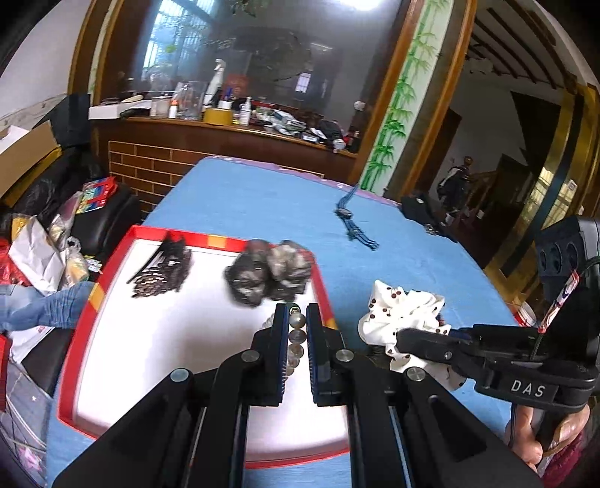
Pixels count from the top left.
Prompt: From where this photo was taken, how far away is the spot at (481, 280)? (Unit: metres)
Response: 0.514 m

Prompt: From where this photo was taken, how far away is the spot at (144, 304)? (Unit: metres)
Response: 0.204 m

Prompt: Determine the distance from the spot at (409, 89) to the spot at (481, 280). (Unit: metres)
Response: 0.820 m

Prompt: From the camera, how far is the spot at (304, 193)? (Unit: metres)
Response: 0.570 m

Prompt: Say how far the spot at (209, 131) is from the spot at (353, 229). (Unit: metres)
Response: 0.599 m

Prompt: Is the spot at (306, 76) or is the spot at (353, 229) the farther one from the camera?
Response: The spot at (306, 76)

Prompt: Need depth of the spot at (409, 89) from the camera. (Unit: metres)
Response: 0.732 m

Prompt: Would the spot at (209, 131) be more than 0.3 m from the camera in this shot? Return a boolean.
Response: True

